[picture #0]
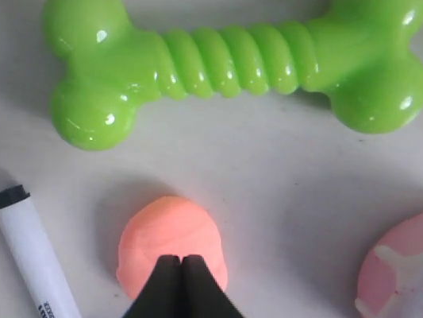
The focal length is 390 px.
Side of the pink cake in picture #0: right.
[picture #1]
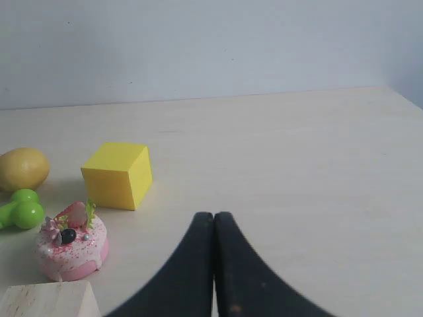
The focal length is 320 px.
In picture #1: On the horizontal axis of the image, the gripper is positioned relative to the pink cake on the right.
